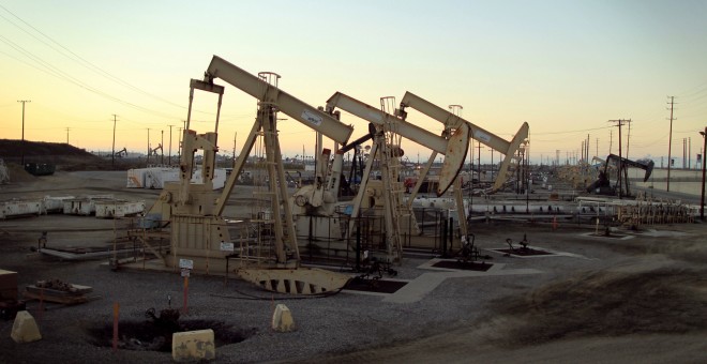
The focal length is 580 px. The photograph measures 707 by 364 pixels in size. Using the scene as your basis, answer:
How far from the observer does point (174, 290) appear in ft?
44.3

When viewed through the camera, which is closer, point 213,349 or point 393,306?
point 213,349

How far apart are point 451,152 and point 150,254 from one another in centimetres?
1012

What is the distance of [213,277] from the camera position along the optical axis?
49.6 ft

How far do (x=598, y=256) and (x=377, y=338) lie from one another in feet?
43.4

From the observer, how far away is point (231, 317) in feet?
36.2

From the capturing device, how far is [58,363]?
26.7ft

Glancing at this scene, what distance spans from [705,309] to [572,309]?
2.69 m

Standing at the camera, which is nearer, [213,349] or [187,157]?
[213,349]

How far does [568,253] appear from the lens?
68.9 feet

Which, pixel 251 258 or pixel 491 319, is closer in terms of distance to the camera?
pixel 491 319

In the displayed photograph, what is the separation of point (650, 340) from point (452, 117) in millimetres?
12396

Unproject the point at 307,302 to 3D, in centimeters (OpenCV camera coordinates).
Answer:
(-97, 256, 1241)

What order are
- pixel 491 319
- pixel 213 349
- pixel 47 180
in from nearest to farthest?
pixel 213 349 < pixel 491 319 < pixel 47 180

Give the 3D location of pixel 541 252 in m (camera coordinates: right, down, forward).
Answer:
(6.80, 2.54, 21.09)

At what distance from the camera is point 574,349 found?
30.0 feet

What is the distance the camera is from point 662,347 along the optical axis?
930 centimetres

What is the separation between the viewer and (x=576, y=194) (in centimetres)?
5834

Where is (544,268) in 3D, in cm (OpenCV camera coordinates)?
(580, 262, 1769)

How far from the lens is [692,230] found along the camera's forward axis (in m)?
29.2

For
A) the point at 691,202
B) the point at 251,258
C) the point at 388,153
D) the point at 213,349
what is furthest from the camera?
the point at 691,202

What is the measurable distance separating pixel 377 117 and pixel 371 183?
2835 millimetres

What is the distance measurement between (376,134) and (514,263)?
6.01 m
